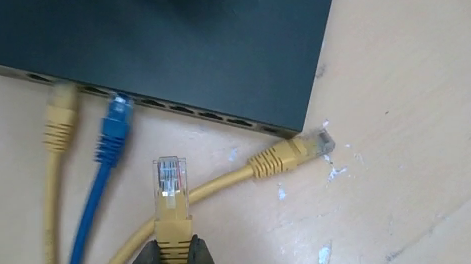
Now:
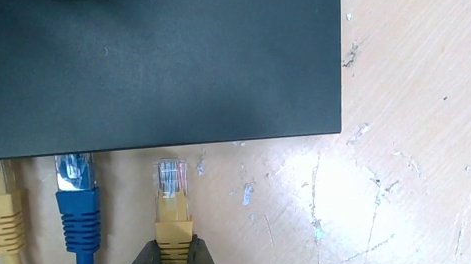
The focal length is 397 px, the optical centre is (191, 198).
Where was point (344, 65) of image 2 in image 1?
[316, 75]
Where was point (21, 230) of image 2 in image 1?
[68, 139]
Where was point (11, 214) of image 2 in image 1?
[67, 124]
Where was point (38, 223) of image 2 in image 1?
[81, 145]
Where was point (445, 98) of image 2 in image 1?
[387, 112]
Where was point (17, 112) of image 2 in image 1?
[91, 56]
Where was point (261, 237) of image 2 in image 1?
[238, 188]
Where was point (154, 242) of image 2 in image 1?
on the gripper
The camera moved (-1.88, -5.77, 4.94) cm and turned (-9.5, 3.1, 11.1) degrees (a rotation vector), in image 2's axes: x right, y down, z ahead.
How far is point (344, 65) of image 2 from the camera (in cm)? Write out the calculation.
Match in image 1: (316, 75)
Lens distortion: small
Without the rotation = (316, 75) rotated by (9.5, -3.1, -11.1) degrees = (267, -21)
Disparity in y = -21 - 65 = -86 px
Pixels from centre = -21 - 198 = -219 px
Depth = (focal length · move down - pixels from centre · move ahead) / disparity = (397 · (-5.77) - (-219) · 4.94) / (-86) = (-2290.69 - (-1081.86)) / (-86) = -1208.83 / (-86) = 14.1 cm
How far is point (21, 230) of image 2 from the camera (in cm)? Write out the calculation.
Match in image 1: (68, 139)
Lens distortion: small
Without the rotation = (68, 139) rotated by (9.5, -3.1, -11.1) degrees = (23, 97)
Disparity in y = 97 - 230 = -133 px
Pixels from centre = 97 - 198 = -101 px
Depth = (focal length · move down - pixels from centre · move ahead) / disparity = (397 · (-5.77) - (-101) · 4.94) / (-133) = (-2290.69 - (-498.94)) / (-133) = -1791.75 / (-133) = 13.5 cm
